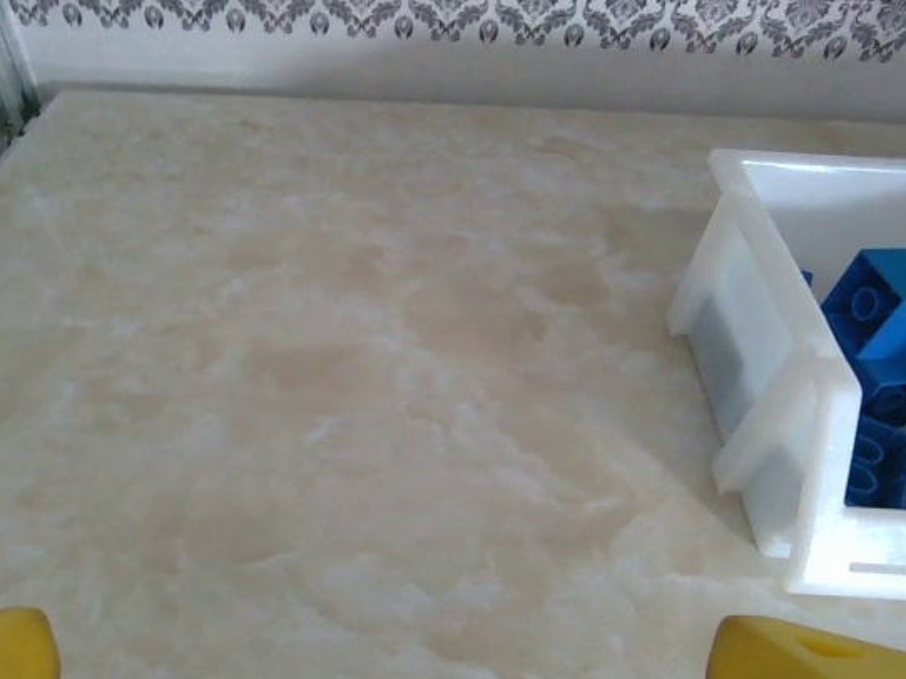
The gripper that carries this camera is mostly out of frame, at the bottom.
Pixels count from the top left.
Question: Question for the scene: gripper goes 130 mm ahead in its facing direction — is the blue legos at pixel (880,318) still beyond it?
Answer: Yes.

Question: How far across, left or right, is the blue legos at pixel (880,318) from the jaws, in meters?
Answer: 0.197 to the right

